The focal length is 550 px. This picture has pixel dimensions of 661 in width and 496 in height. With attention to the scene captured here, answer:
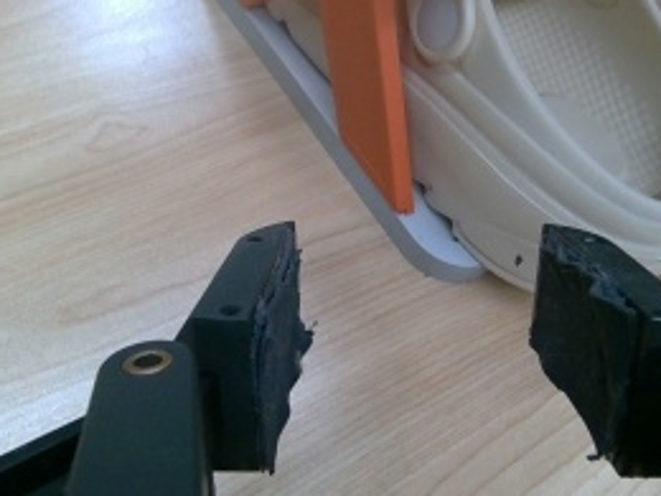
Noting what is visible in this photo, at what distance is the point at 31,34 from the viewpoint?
0.216 meters

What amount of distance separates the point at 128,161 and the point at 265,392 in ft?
0.458

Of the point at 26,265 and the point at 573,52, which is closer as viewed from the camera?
the point at 26,265

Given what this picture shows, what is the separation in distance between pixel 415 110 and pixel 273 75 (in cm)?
7.4

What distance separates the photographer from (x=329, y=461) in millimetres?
160

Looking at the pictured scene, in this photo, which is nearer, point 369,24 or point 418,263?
point 369,24

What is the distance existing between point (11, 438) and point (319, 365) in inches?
3.36

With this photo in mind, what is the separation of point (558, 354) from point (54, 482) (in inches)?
3.11

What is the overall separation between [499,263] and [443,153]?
0.131 ft

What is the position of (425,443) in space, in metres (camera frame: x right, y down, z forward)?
(0.029, 0.060, 0.167)

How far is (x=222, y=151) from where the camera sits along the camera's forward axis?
20.6 centimetres

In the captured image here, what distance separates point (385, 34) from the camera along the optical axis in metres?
0.160

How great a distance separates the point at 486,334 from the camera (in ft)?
0.618

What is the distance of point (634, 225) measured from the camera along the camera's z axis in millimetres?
145

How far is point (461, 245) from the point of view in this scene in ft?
0.625

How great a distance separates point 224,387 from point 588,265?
0.060 metres

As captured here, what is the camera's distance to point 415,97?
177 millimetres

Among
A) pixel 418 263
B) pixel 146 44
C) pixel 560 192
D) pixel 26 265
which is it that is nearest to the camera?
pixel 560 192

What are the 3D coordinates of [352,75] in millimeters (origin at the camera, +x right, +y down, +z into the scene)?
(7, -56, 179)

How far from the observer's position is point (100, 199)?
0.188 m

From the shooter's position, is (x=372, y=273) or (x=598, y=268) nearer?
(x=598, y=268)

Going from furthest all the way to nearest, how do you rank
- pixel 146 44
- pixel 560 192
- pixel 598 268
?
pixel 146 44 → pixel 560 192 → pixel 598 268

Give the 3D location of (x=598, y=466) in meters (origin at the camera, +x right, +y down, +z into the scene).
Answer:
(0.087, 0.071, 0.173)
